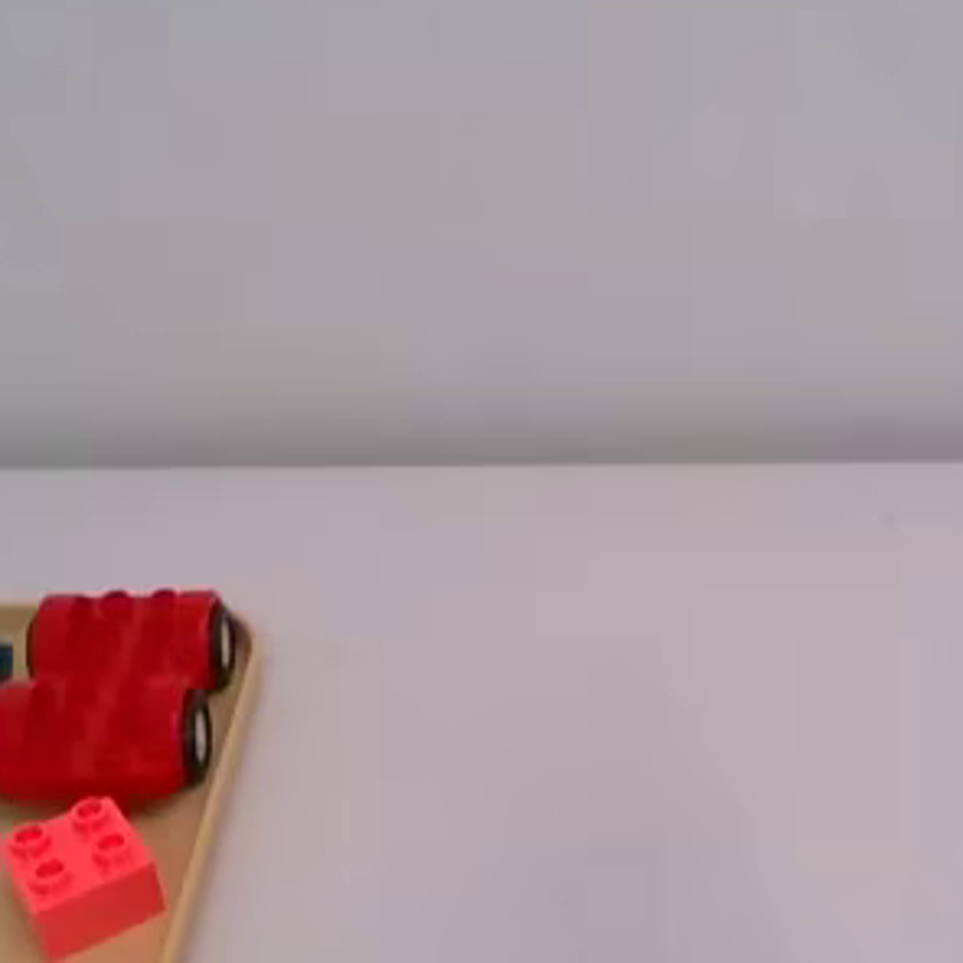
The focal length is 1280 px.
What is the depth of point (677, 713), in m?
0.420
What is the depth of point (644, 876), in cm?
35.9
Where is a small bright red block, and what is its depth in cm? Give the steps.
Pixel: (83, 869)
Edge pixels: (59, 816), (111, 936)
Span in pixels = sqrt((111 - 59)^2 + (936 - 816)^2) = 131 px
Physical span: about 3.6 cm
Depth = focal length * physical span / span in pixels = 1280 * 3.6 / 131 = 35.2 cm
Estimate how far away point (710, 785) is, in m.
0.392
